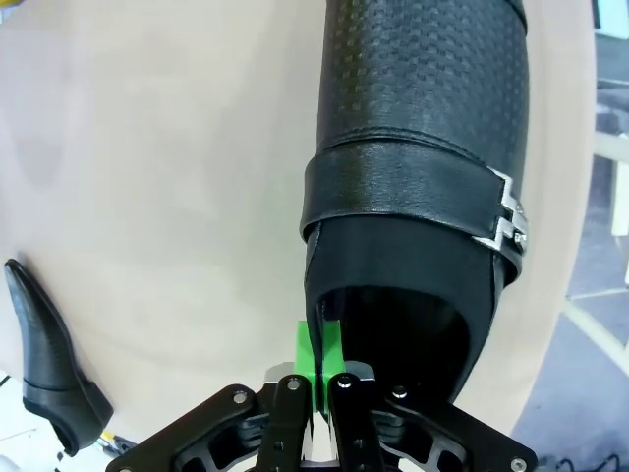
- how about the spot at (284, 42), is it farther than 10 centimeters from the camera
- Yes
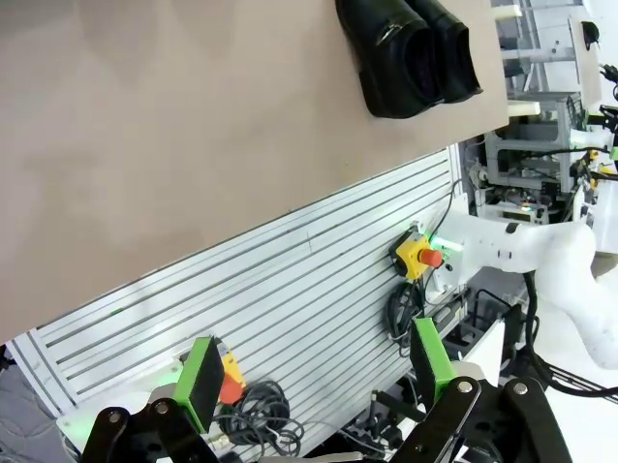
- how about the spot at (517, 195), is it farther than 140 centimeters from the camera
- Yes
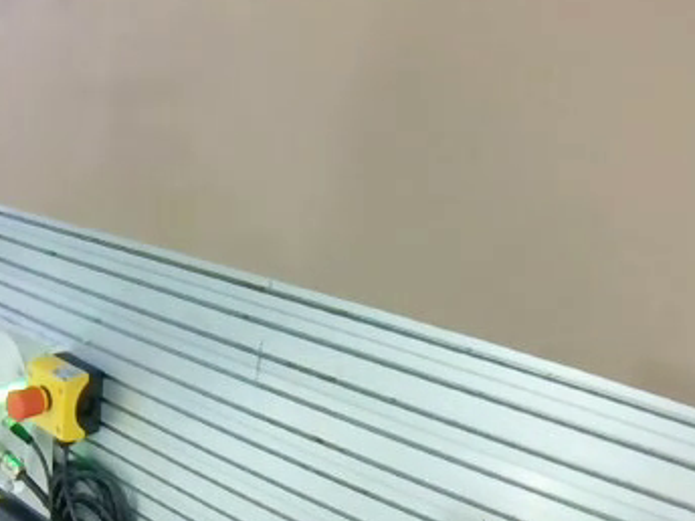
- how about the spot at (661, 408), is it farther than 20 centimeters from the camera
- Yes
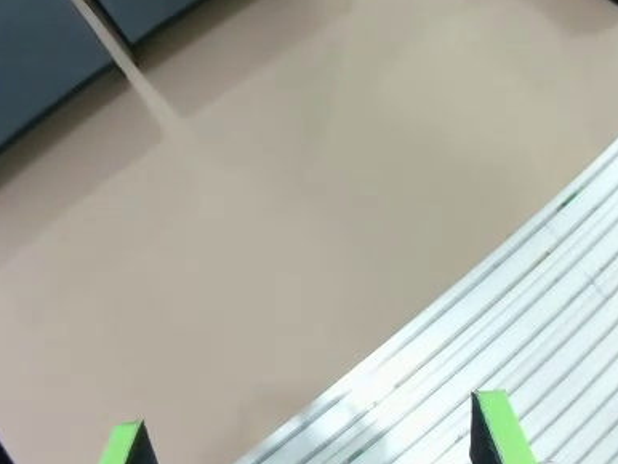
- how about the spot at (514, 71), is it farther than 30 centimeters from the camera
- Yes
